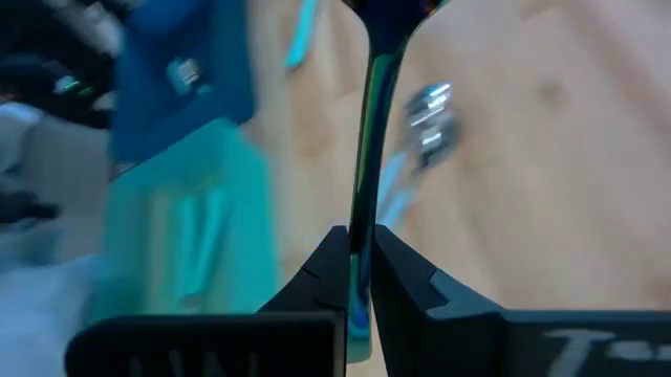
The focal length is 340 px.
Depth estimate for the iridescent spoon at (369,125), please.
Approx. 3.1 inches.
Depth estimate for the point at (594,67), please.
Approx. 9.1 inches.
Depth estimate for the green tray at (185,236), please.
Approx. 14.8 inches.
Depth estimate for the point at (229,199), please.
Approx. 14.2 inches.
Depth estimate for the point at (417,222), please.
Approx. 10.3 inches.
Depth estimate for the point at (590,251), please.
Approx. 7.9 inches.
Which of the two, the point at (425,135) or the point at (298,39), is further from the camera?
The point at (298,39).
what's the real distance the iridescent spoon at (369,125) to the green tray at (185,236)
Approx. 13.7 inches.
